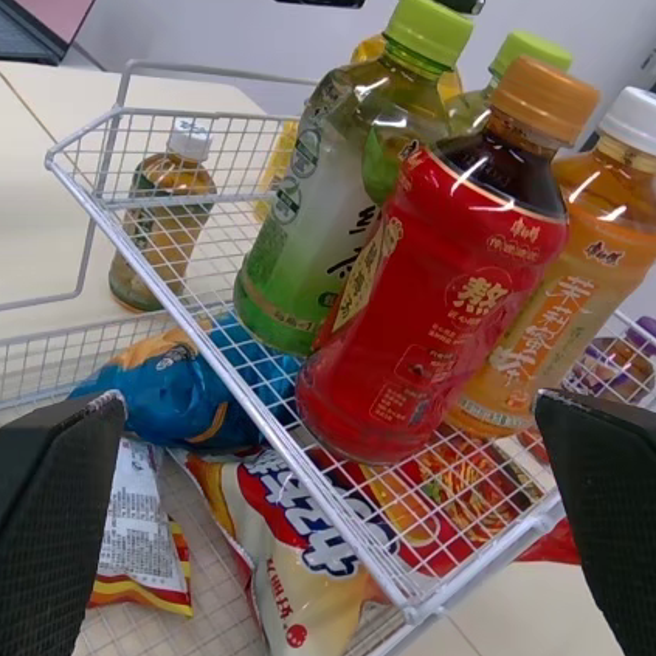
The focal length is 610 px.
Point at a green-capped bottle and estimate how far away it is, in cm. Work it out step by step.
Pixel: (317, 227)
Edge pixels: (246, 326), (444, 8)
Span in pixels = √((444 − 246)² + (326 − 8)²) = 375 px
Real span ≈ 16.3 cm
Distance = focal length × real span ÷ span in pixels = 610 × 16.3 ÷ 375 = 26.5 cm
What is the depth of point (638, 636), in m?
0.076
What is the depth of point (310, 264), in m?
0.275
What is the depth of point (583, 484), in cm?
9.0
